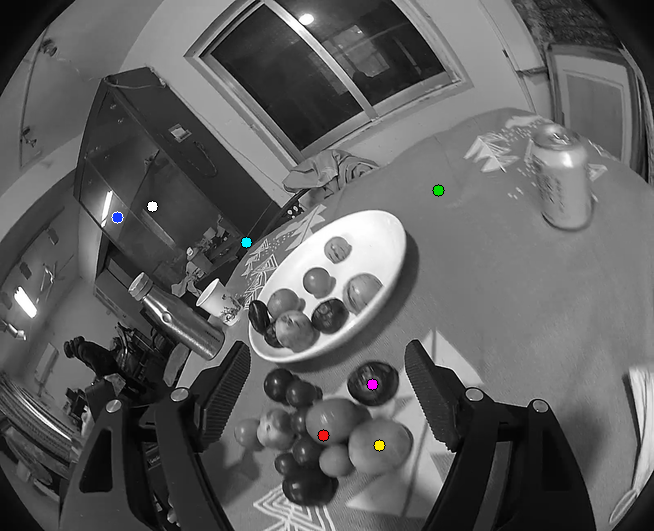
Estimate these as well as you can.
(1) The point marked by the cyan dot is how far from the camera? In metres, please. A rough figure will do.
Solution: 1.25 m
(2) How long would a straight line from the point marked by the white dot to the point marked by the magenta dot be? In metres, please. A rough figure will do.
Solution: 1.73 m
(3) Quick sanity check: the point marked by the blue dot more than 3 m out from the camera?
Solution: Nope
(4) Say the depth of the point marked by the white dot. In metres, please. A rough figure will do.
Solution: 1.31 m
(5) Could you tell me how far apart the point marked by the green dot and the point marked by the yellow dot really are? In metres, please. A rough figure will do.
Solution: 0.35 m
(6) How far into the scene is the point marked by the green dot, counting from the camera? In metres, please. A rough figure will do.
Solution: 0.35 m
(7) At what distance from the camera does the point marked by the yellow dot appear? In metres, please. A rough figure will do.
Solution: 0.14 m
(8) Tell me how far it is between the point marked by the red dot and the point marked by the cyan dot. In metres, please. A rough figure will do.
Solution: 1.20 m
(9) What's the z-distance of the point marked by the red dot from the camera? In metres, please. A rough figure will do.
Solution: 0.17 m
